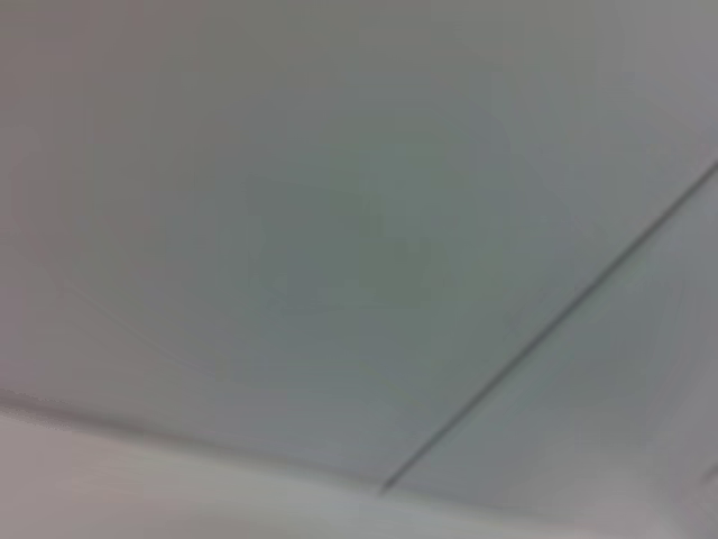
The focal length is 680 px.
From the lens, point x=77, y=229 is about 349 millimetres away.
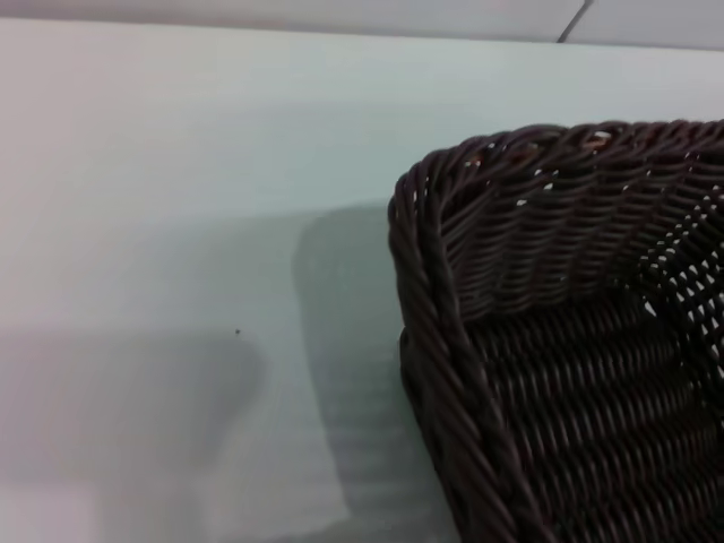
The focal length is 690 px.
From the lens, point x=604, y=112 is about 424 millimetres away.
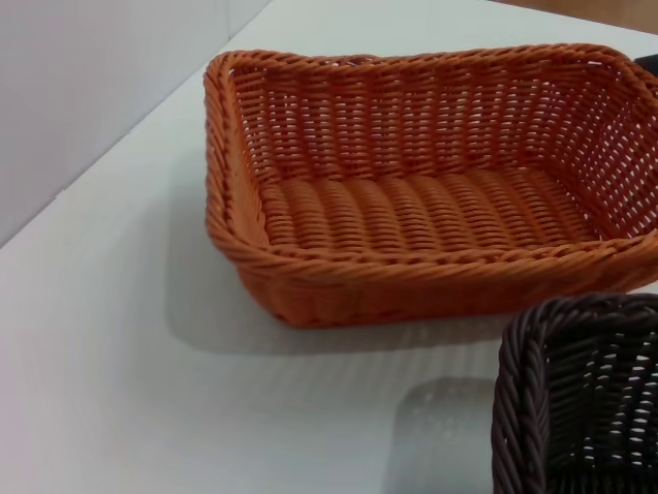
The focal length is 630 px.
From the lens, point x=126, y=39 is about 472 millimetres away.
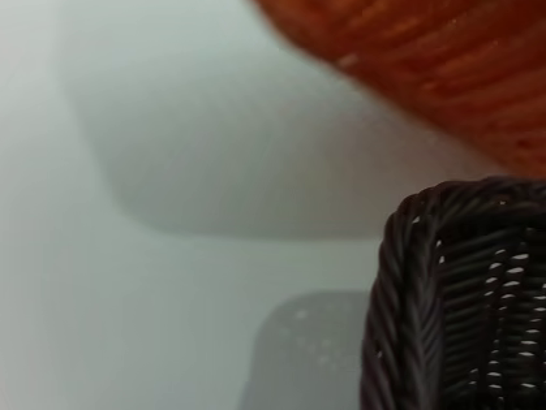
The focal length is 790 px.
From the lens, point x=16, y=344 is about 316 millimetres away.
